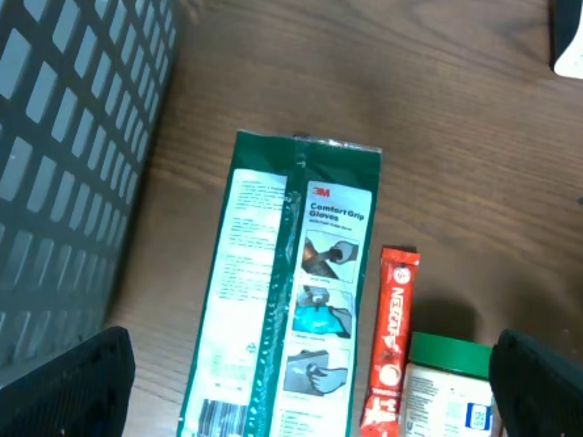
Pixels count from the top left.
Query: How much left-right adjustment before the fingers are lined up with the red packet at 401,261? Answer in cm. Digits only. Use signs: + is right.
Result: 8
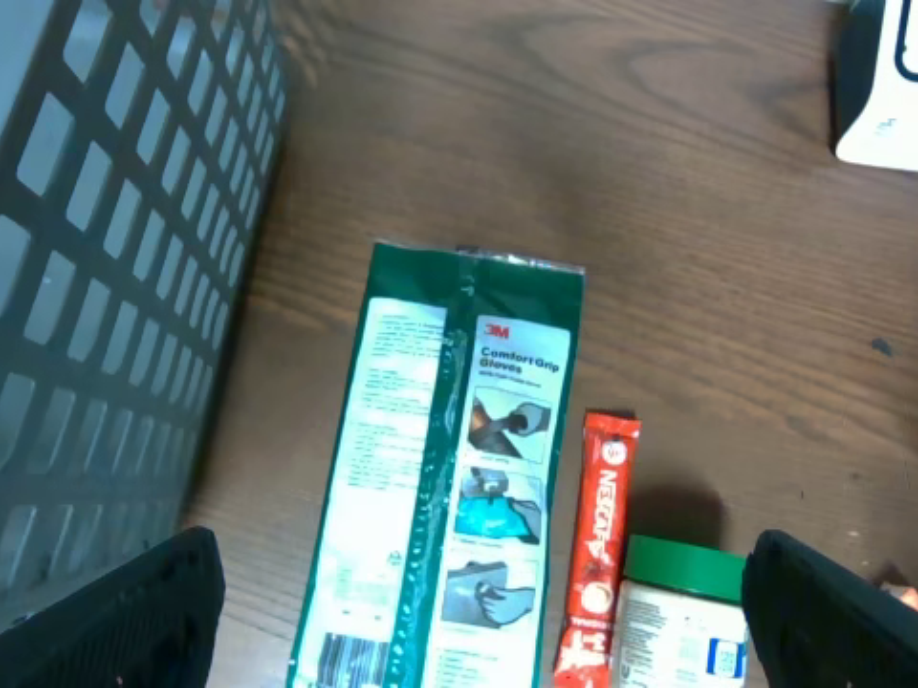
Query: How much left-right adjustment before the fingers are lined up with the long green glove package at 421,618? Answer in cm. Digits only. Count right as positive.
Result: -3
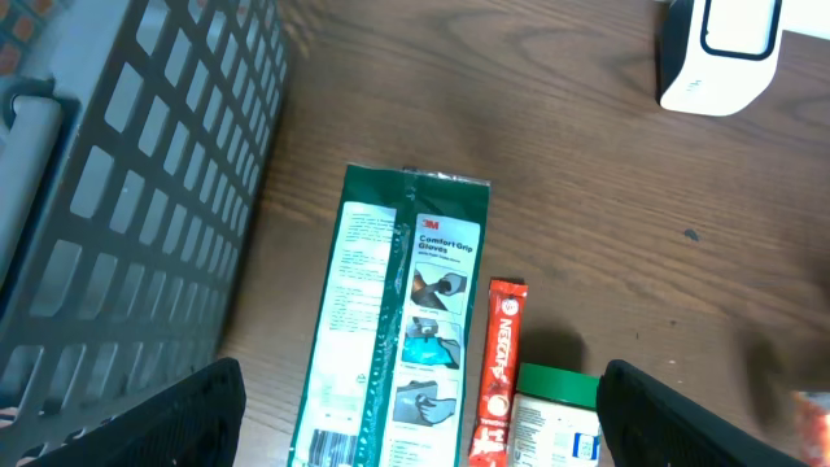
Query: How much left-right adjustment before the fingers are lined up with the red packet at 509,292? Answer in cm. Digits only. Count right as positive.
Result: 8
